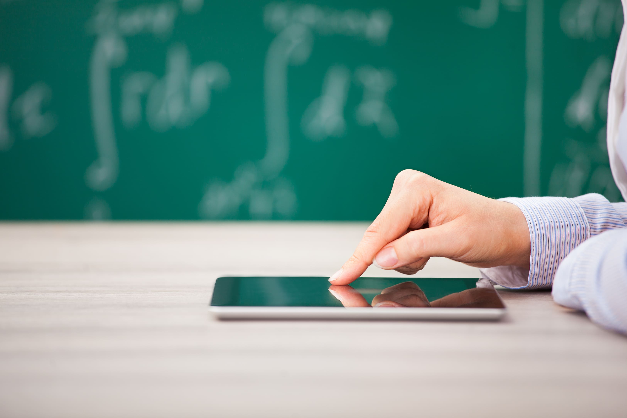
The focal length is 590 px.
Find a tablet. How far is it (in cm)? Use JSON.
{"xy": [355, 299], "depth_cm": 40.4}
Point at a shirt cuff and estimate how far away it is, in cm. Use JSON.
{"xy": [545, 240], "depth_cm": 46.5}
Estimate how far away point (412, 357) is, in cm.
32.9
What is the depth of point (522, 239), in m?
0.465
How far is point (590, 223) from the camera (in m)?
0.482
